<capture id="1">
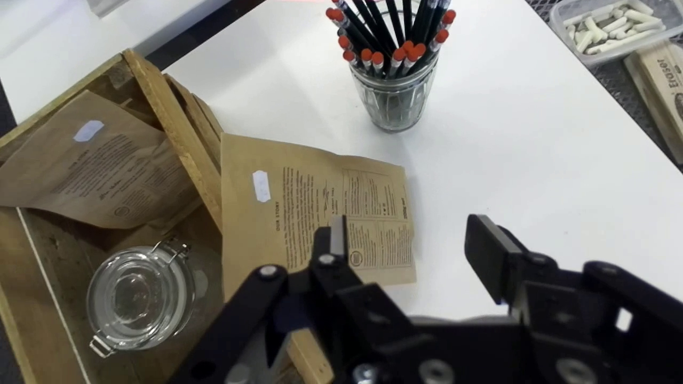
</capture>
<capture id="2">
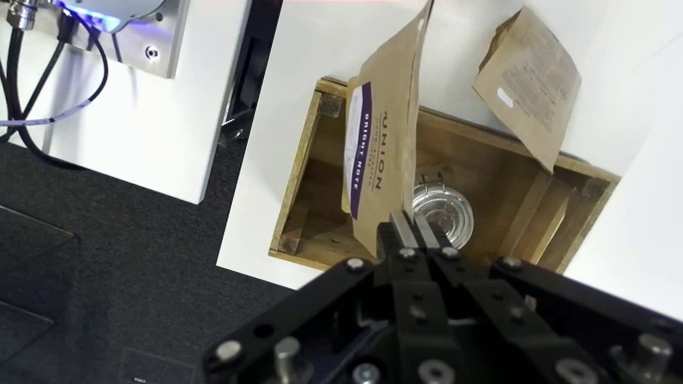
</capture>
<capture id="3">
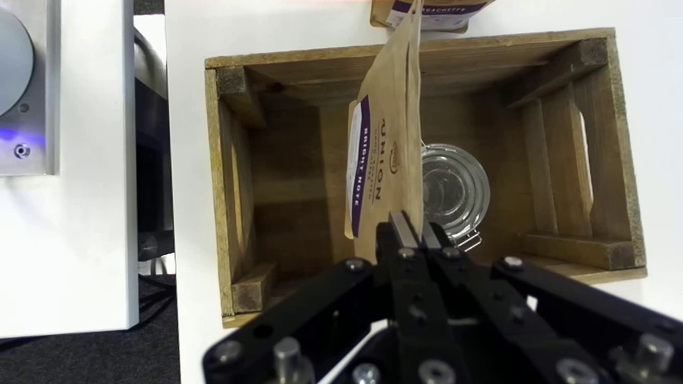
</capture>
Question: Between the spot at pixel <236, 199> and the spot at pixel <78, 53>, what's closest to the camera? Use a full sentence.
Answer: In the comparison between the spot at pixel <236, 199> and the spot at pixel <78, 53>, the closer to the camera is the spot at pixel <236, 199>.

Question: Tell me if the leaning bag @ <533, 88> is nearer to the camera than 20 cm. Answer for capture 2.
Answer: No.

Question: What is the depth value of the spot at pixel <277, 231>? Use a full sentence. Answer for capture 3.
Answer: The distance from the camera to the spot at pixel <277, 231> is 42.7 cm.

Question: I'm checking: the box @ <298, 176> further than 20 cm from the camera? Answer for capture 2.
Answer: Yes.

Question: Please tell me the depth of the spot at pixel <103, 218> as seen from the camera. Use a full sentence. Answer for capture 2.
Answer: The distance from the camera to the spot at pixel <103, 218> is 145.2 cm.

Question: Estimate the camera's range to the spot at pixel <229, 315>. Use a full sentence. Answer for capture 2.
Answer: The spot at pixel <229, 315> appears at a camera distance of 158.2 cm.

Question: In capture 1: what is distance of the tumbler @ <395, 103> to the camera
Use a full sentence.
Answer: By my estimate, the tumbler @ <395, 103> is 32.9 cm from the camera.

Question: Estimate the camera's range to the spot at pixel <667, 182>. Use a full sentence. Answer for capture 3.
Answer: The spot at pixel <667, 182> lies at roughly 46.0 cm from the camera.

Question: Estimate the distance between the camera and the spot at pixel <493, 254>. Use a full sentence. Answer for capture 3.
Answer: The range from the camera to the spot at pixel <493, 254> is 43.7 cm.

